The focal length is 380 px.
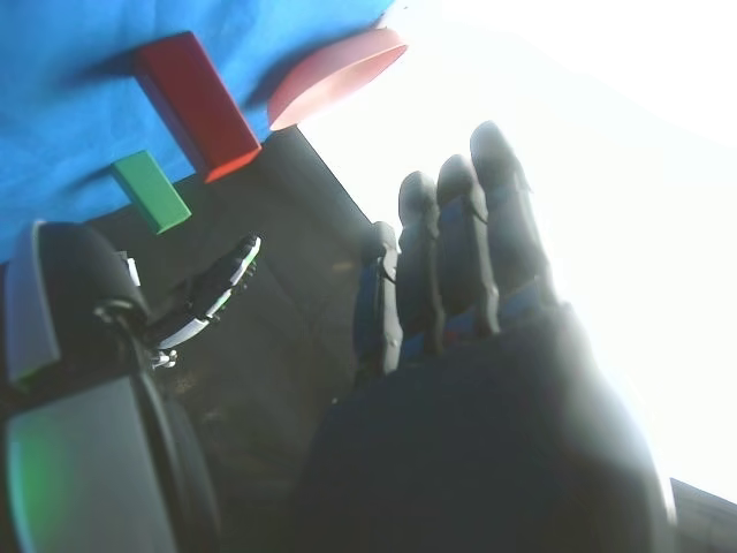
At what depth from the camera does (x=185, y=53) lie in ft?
0.555
